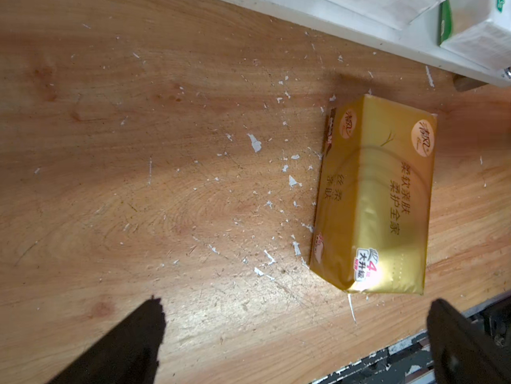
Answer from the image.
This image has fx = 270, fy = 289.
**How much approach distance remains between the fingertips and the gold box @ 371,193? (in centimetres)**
Roughly 12.3 cm.

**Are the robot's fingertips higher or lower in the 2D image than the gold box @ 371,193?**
Lower.

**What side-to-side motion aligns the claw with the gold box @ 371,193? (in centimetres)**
Right 6.7 cm.

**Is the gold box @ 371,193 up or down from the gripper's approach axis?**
Down.

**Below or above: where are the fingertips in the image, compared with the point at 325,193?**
Below.

